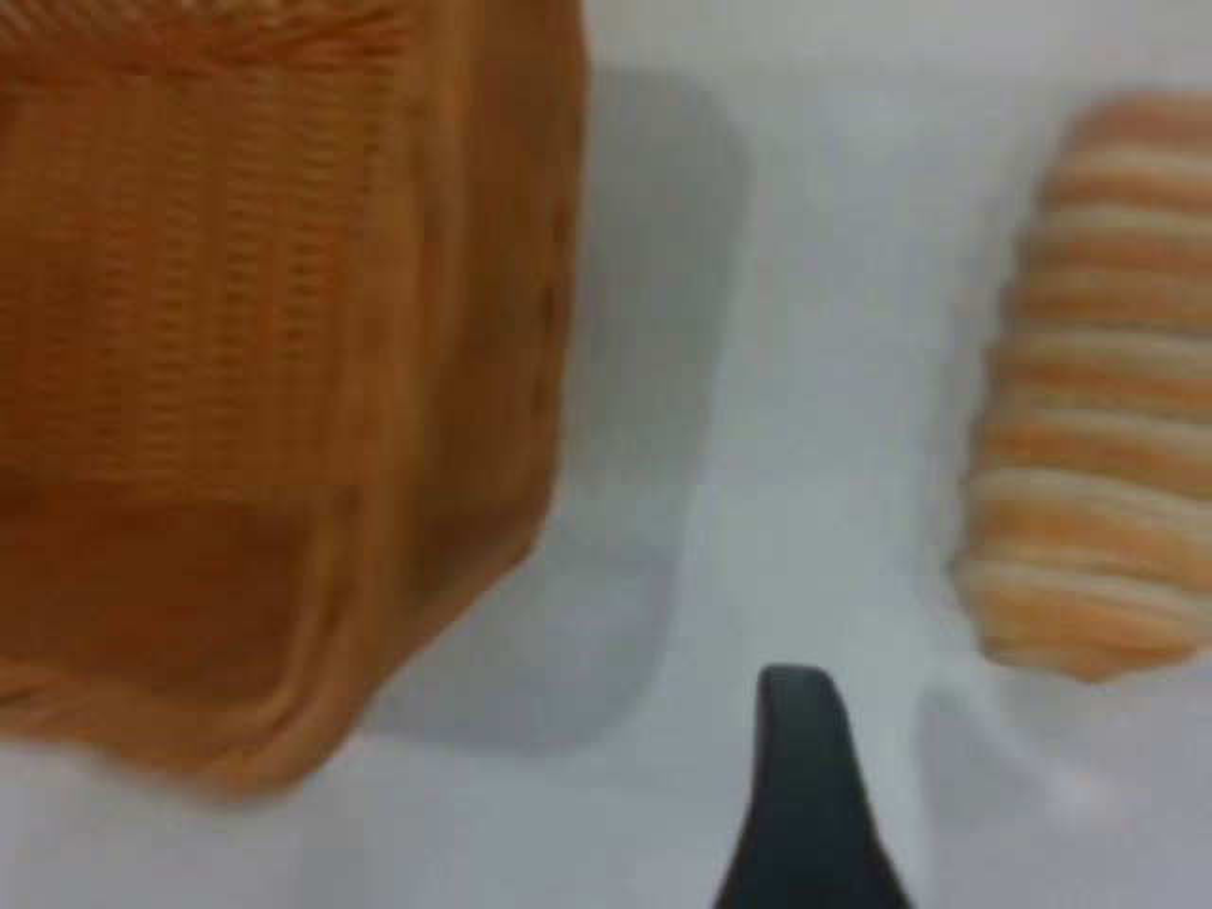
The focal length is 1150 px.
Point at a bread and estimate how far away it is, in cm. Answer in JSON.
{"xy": [1084, 569], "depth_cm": 24.5}
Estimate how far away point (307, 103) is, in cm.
36.2
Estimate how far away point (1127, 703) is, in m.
0.277
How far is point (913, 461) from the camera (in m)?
0.303
